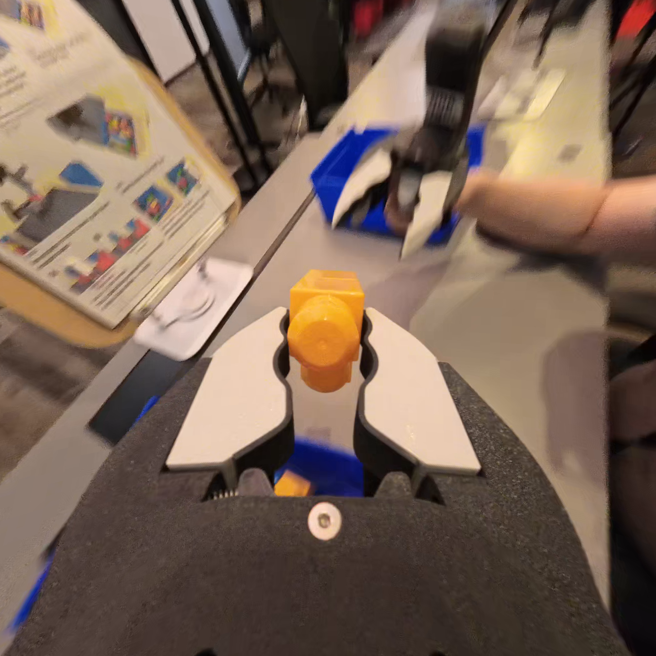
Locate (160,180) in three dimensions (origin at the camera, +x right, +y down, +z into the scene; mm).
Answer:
(-240, -211, 395)

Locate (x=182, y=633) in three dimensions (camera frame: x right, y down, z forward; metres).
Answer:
(-0.020, 0.042, 0.038)

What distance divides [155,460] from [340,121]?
1.15 m

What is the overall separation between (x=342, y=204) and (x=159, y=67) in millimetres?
5730

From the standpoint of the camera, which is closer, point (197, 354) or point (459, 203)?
point (459, 203)

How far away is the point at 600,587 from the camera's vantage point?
0.26 m

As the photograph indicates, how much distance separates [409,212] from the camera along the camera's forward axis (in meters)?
0.33

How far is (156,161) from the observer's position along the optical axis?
39.0cm

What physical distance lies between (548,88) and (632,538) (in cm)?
108.7

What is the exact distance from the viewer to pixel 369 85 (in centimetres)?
104.6

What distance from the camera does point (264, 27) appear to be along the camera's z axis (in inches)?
98.28

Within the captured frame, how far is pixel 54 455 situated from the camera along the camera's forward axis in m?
0.44

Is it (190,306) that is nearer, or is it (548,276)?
(548,276)

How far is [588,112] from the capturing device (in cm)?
70.6

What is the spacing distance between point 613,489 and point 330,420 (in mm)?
375

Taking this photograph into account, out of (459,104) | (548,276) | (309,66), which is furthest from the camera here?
(309,66)

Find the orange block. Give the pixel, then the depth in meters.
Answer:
(325,333), 0.102 meters

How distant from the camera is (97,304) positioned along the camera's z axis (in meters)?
0.35
